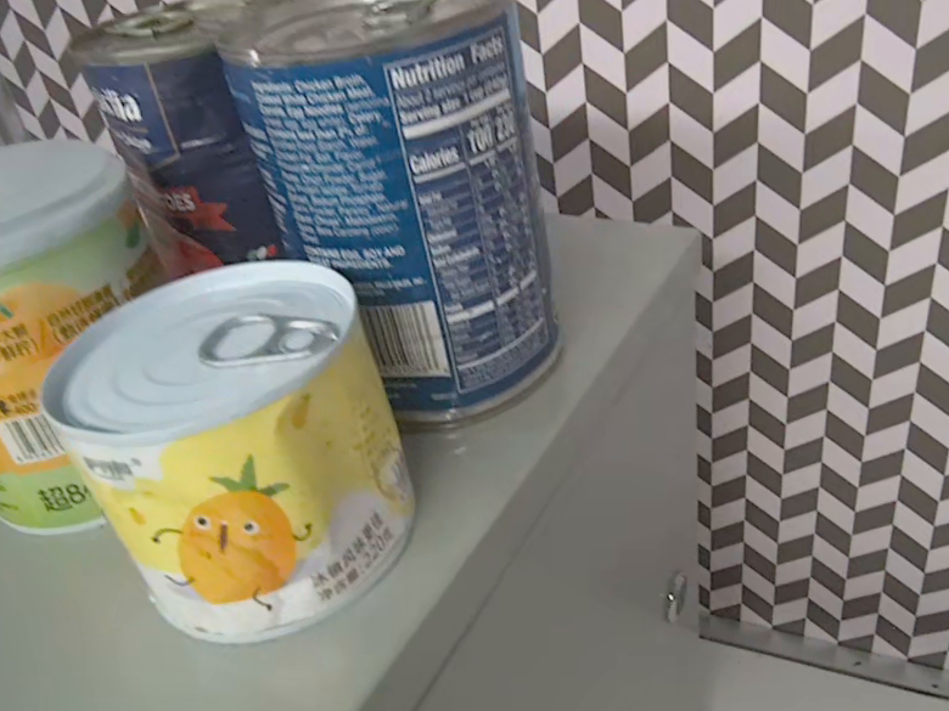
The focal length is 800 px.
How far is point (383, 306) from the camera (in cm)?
24.0
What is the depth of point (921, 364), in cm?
48.3
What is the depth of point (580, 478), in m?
0.28
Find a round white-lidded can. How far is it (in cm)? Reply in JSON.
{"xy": [215, 400], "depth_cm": 18.1}
